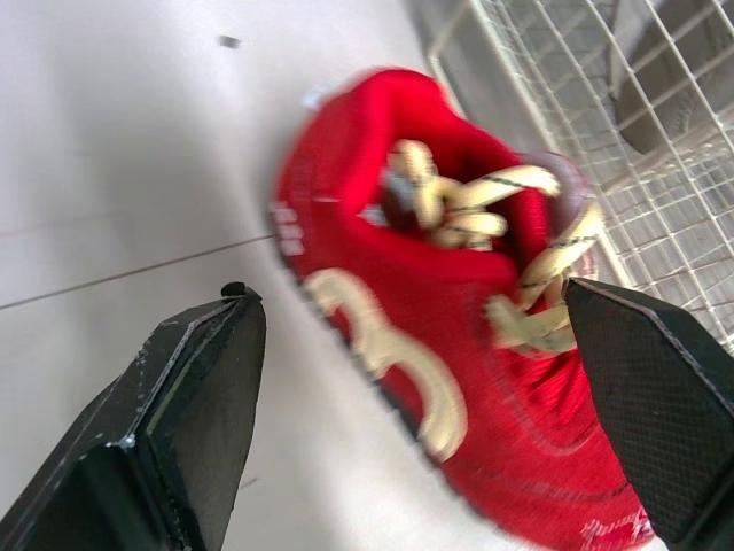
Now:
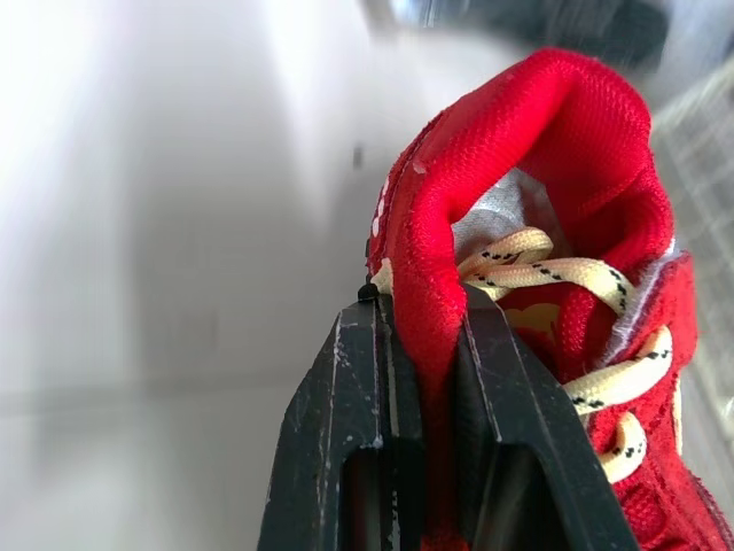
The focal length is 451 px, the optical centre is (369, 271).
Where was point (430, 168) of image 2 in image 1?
moved
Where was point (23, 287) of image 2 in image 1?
out of view
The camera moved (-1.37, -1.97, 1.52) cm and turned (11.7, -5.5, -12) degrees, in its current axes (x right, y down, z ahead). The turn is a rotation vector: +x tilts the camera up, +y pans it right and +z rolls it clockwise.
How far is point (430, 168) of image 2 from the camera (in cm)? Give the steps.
Same point in image 1: it moved, so can't triangulate
Depth ≈ 8.0 cm
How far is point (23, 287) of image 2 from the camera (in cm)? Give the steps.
Same point in image 1: out of view, so can't triangulate
Depth ≈ 11.2 cm
